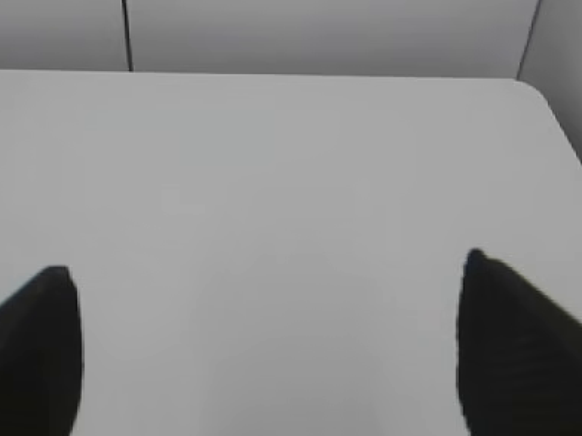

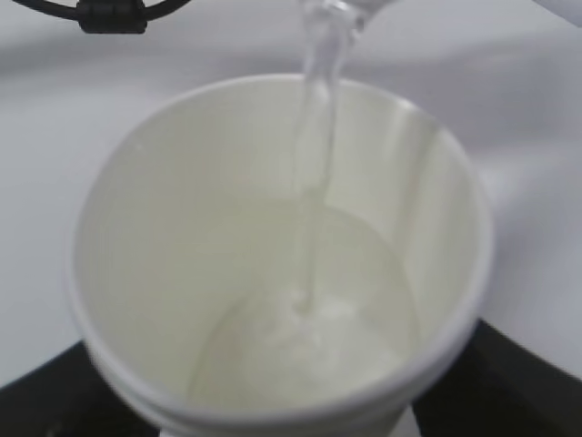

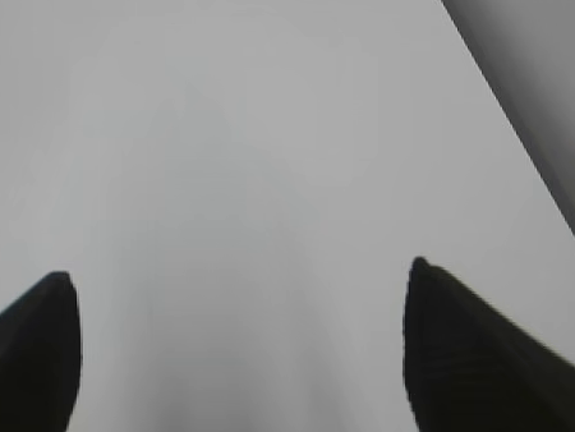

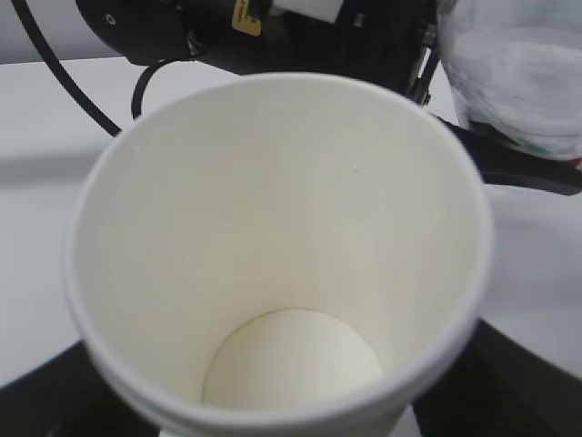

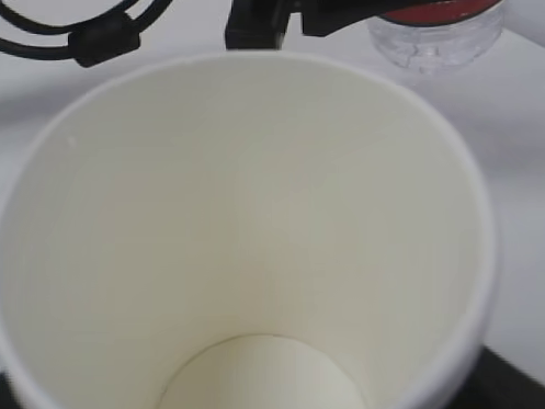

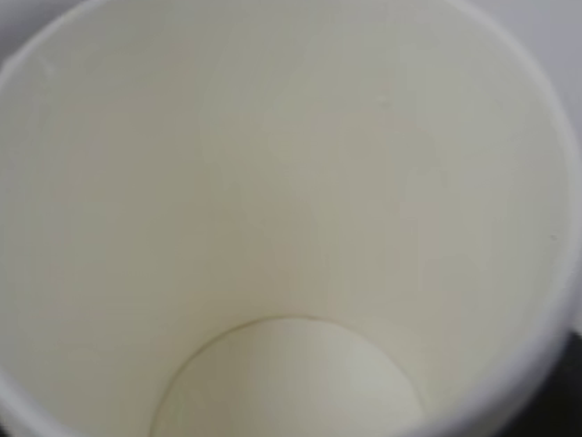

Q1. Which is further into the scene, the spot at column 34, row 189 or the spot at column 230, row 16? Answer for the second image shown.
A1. the spot at column 230, row 16

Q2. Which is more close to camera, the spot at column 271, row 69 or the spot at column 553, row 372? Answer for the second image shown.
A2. the spot at column 553, row 372

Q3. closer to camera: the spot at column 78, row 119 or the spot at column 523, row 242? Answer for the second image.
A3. the spot at column 523, row 242

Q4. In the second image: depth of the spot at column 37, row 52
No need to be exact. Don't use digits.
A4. three hundred sixty-five millimetres

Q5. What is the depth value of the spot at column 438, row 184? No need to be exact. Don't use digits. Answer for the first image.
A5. five hundred thirty-six millimetres

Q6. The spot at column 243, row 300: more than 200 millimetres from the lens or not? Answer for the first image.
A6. yes

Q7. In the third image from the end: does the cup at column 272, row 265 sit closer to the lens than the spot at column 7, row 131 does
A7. yes

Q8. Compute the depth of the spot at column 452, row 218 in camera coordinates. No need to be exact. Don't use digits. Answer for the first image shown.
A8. five hundred twelve millimetres

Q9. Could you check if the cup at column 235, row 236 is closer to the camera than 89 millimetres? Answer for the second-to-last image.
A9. no

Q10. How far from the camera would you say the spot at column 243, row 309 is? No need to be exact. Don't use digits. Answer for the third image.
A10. three hundred forty-nine millimetres

